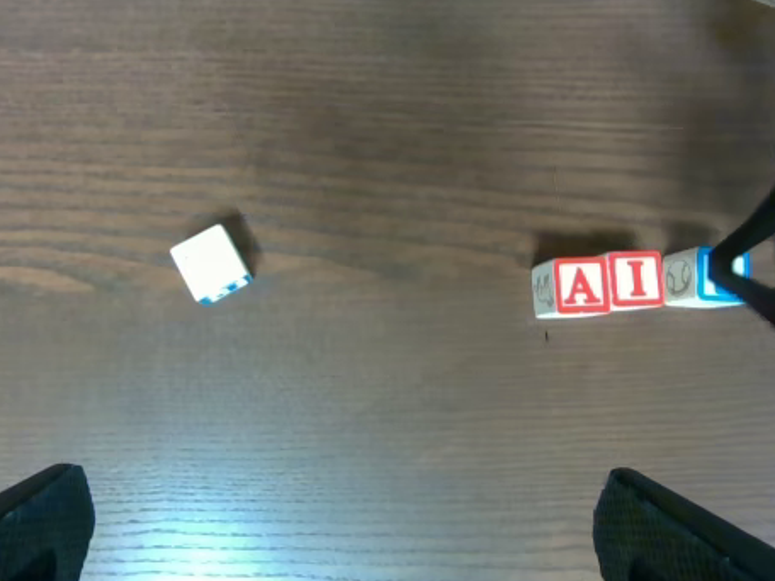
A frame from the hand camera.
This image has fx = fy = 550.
### Fingertips to the white block located at (x=695, y=293): how far? (in m)
0.270 metres

